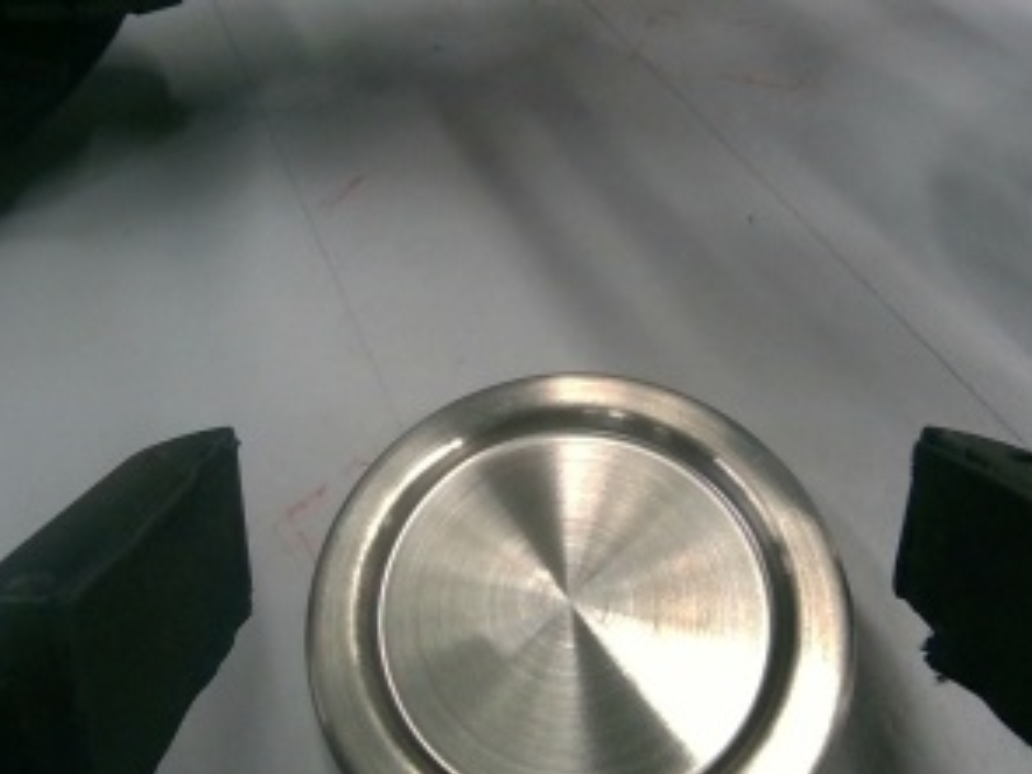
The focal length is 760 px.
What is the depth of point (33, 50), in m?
0.163
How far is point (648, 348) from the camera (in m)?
0.143
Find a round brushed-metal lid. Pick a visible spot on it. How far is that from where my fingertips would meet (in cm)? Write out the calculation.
Where the fingertips would meet: pixel (562, 464), depth ≈ 11.2 cm
Round brushed-metal lid: pixel (582, 649), depth ≈ 9.8 cm
Forward = object depth − fingertip depth = 9.8 − 11.2 = -1.4 cm
Right of the fingertips ≈ 0.2 cm
Down from the fingertips ≈ 2.3 cm
Straight-line distance = √(forward² + right² + down²) = √((-1.4)² + 0.2² + 2.3²) = 2.7 cm
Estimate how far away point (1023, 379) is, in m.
0.130
